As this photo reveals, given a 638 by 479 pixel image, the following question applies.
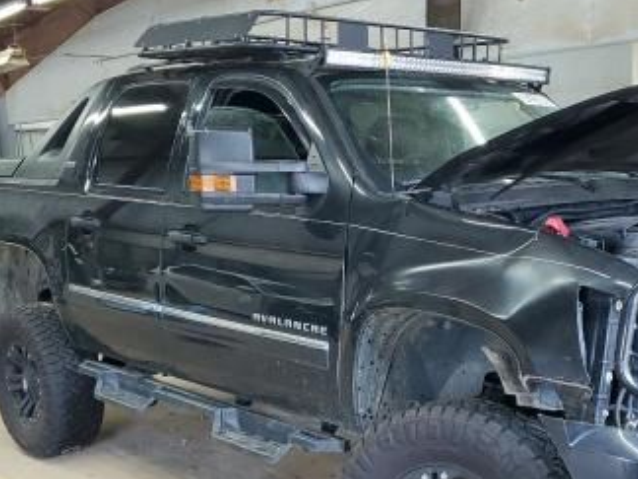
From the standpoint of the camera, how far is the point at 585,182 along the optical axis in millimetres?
3156

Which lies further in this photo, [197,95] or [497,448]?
[197,95]

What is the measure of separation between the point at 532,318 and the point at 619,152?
78 cm

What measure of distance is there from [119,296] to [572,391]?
236cm

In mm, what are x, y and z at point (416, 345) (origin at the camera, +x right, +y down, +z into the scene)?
(312, 341, 2963)

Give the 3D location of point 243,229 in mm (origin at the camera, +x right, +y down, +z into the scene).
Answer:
(-271, -31, 3457)

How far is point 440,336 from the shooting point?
2.90 meters

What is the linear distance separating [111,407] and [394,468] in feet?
11.3

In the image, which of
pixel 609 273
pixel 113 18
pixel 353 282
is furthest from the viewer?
pixel 113 18

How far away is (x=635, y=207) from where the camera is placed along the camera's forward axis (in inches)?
122

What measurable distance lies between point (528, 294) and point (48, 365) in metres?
2.86

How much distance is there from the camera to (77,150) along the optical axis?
4591 mm

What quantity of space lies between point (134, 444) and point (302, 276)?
230cm

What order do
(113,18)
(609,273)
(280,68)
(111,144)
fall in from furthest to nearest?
(113,18), (111,144), (280,68), (609,273)

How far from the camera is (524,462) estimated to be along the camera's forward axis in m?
2.39

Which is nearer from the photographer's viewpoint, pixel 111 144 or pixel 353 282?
pixel 353 282

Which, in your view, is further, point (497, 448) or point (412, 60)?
point (412, 60)

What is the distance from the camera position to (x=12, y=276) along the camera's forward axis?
5120mm

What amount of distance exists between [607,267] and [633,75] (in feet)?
41.2

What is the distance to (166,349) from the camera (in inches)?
155

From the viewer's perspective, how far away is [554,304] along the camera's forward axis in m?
2.37

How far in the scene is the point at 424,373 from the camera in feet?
9.79

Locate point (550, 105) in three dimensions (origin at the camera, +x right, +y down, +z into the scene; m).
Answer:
(1.06, -0.61, 4.26)
